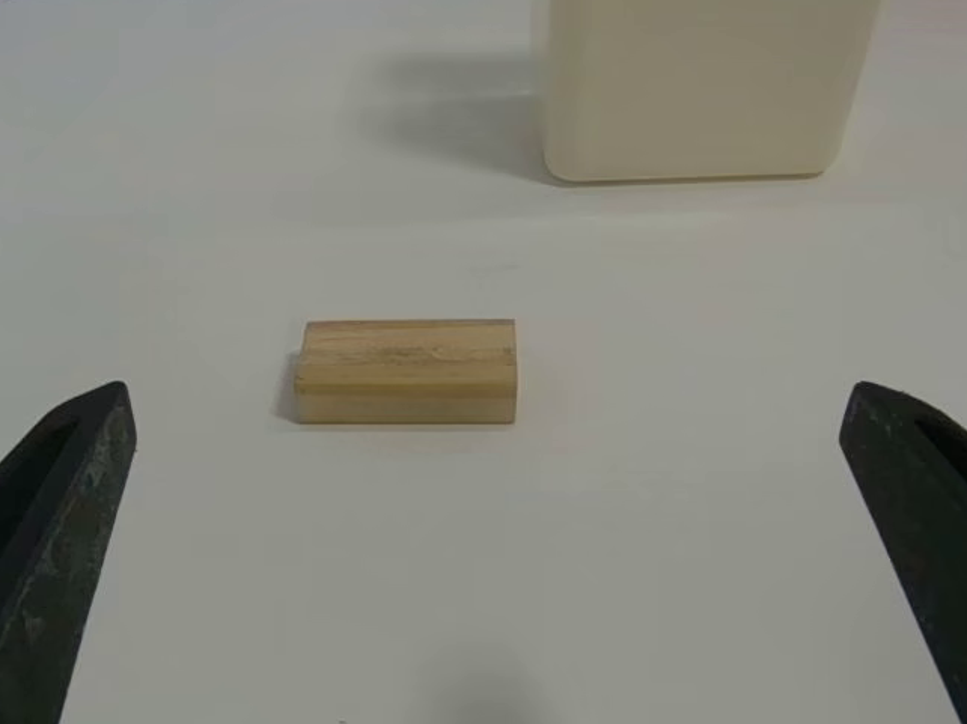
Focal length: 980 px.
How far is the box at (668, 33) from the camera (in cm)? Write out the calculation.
Physical size ≈ 11.1 cm
Edges: (539, 33), (871, 33)
Apparent size = 871 − 539 = 332 px
Depth = focal length × physical size / apparent size = 980 × 11.1 / 332 = 32.8 cm
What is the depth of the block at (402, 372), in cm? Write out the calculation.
Physical size ≈ 6.4 cm
Edges: (289, 372), (517, 372)
Apparent size = 517 − 289 = 228 px
Depth = focal length × physical size / apparent size = 980 × 6.4 / 228 = 27.5 cm
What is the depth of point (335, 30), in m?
0.511
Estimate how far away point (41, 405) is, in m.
0.295
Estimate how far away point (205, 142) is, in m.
0.421
